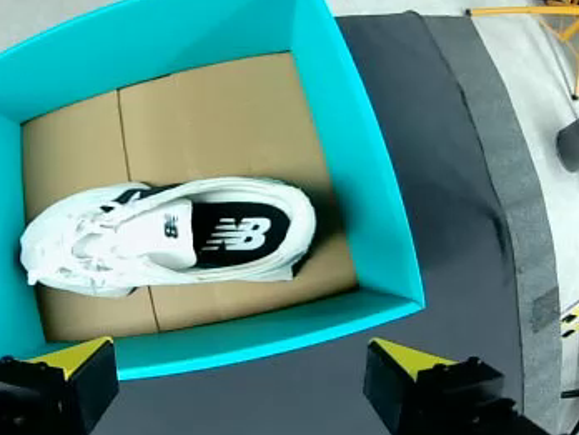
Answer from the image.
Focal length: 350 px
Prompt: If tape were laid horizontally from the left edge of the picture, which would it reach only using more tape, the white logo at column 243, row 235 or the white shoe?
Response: The white logo.

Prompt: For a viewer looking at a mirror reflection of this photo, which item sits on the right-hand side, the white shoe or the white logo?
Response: The white shoe.

